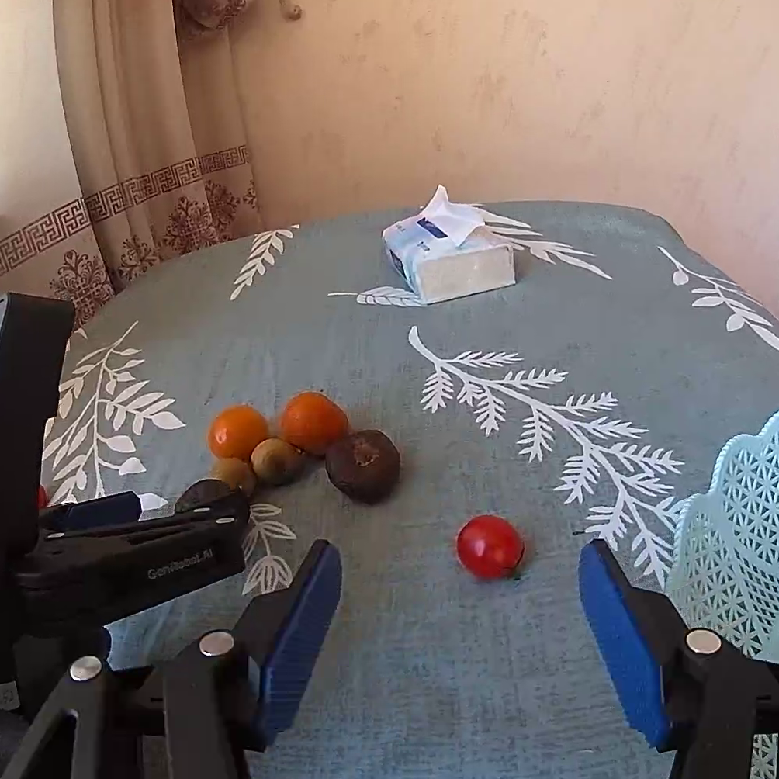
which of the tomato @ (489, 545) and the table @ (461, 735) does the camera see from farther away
The tomato.

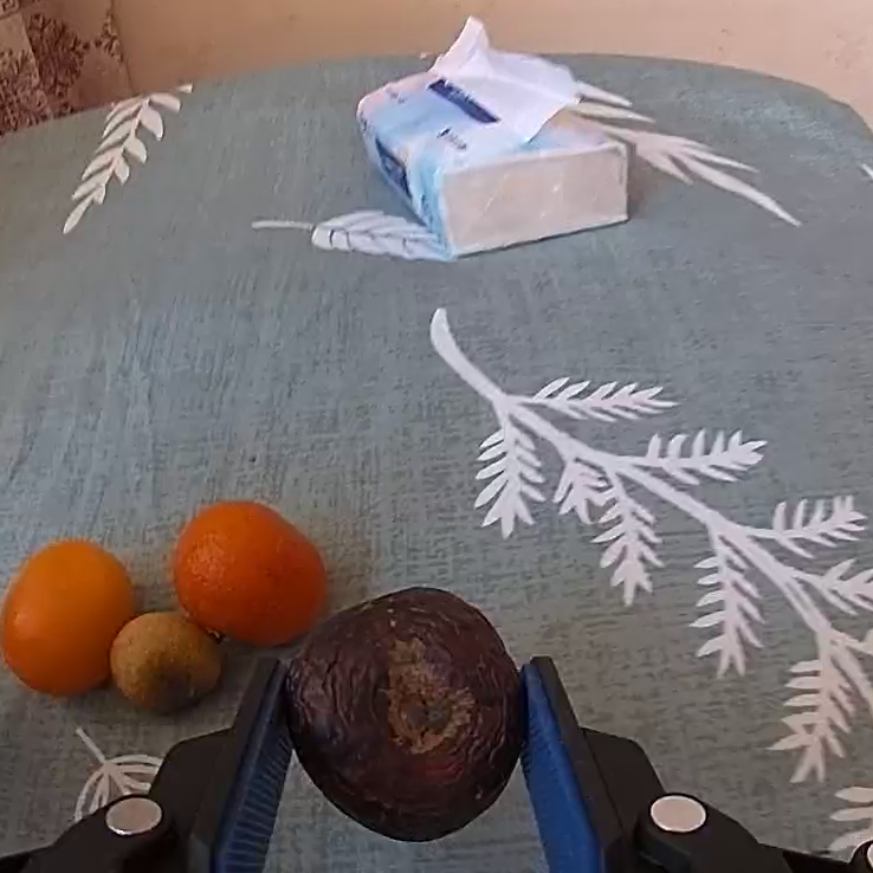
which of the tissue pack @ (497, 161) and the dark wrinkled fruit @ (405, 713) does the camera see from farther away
The tissue pack.

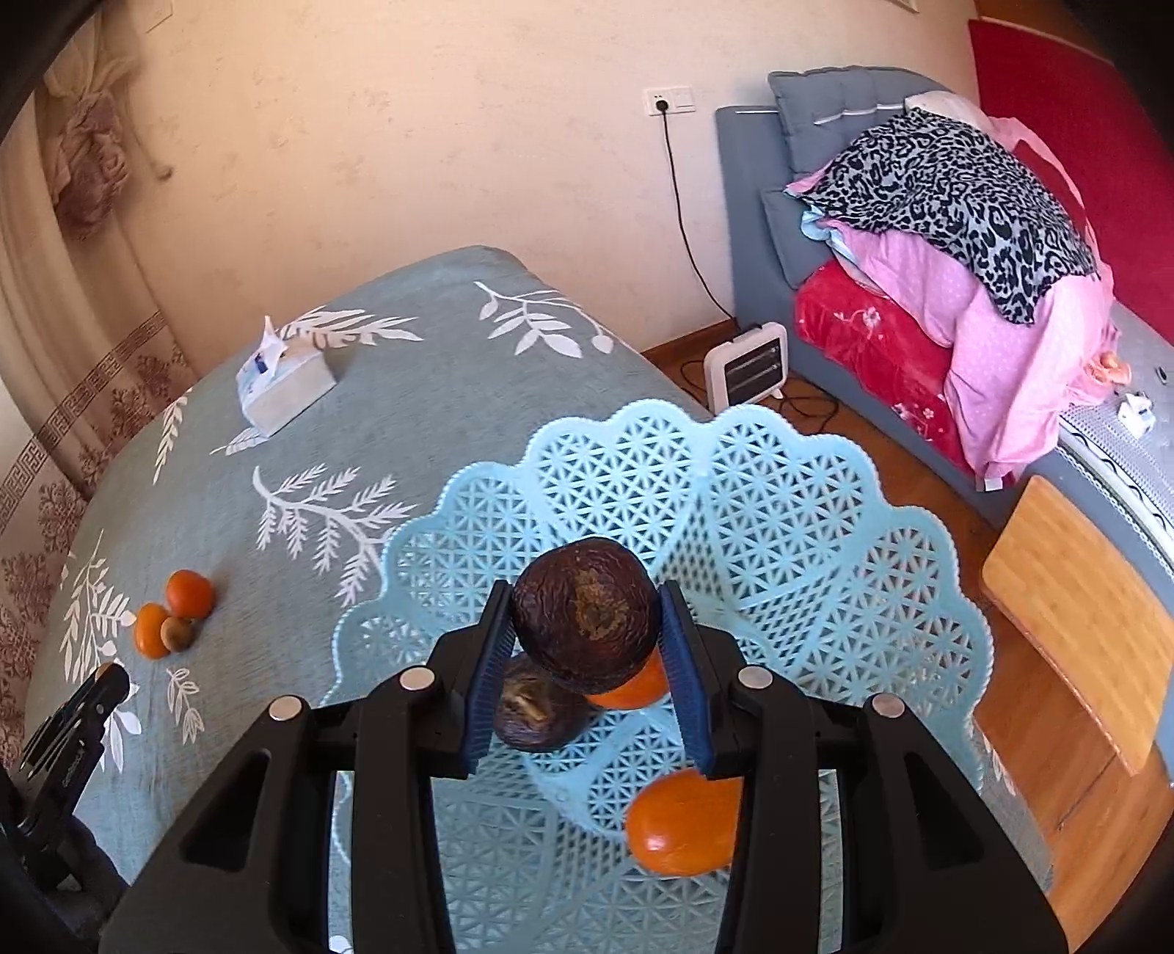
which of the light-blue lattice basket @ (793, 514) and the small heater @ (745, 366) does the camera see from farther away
The small heater.

